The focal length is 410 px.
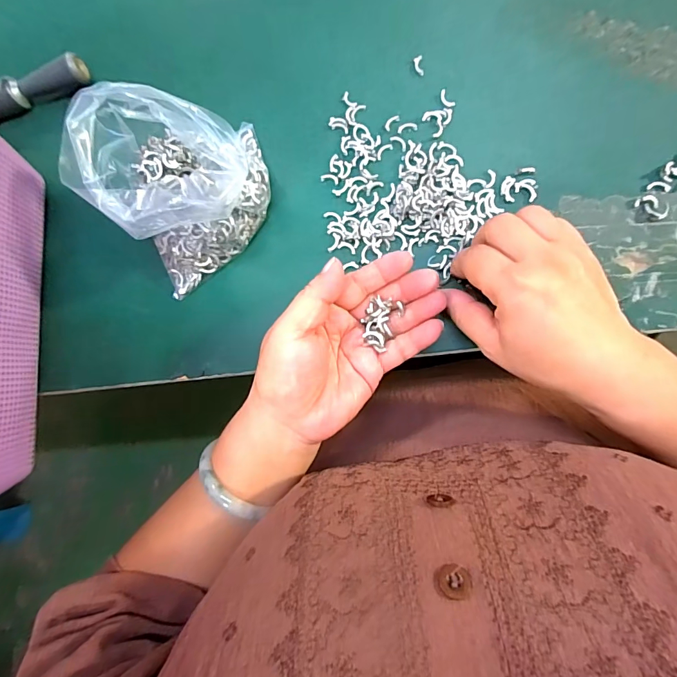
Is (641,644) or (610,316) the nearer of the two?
(641,644)

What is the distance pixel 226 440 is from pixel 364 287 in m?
0.130

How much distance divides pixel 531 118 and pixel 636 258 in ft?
0.404

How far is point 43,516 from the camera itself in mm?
1095

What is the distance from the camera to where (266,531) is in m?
0.210

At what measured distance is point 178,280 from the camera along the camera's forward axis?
315 mm

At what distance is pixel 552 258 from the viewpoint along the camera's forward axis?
219 millimetres

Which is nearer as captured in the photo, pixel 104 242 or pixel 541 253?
pixel 541 253

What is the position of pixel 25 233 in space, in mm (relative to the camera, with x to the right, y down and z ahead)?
(-236, -79, 309)

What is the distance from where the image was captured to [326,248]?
0.304 meters

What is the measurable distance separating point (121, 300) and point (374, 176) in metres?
0.219

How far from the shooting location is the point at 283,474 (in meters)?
0.251

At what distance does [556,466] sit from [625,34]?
0.307 meters

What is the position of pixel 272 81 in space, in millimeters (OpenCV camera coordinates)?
(-53, -207, 327)

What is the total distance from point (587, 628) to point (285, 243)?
274 mm

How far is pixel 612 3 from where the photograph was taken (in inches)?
11.40

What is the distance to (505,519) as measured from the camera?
7.30 inches

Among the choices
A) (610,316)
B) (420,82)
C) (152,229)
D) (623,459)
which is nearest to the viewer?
(623,459)

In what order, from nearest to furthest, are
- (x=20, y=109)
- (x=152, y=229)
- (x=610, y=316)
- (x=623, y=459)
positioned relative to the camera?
(x=623, y=459) < (x=610, y=316) < (x=152, y=229) < (x=20, y=109)

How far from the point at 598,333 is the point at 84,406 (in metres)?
1.185

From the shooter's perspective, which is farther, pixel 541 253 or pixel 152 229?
pixel 152 229

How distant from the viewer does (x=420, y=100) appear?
0.994 ft

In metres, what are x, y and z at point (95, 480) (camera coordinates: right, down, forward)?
(-0.646, 0.376, 1.096)
